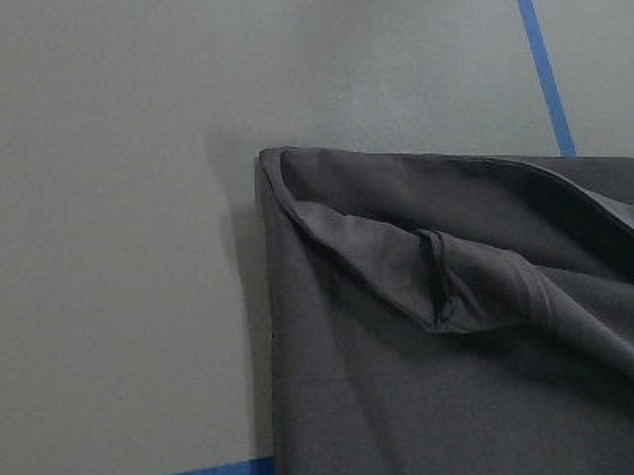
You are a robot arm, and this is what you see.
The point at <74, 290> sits 12.7 in from the camera.
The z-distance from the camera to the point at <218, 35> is 14.7 in.
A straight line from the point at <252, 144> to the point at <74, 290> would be 4.3 in long.
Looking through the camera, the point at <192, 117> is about 14.1 in away.
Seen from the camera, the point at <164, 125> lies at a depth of 13.9 in.
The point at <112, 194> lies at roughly 13.3 in from the camera.
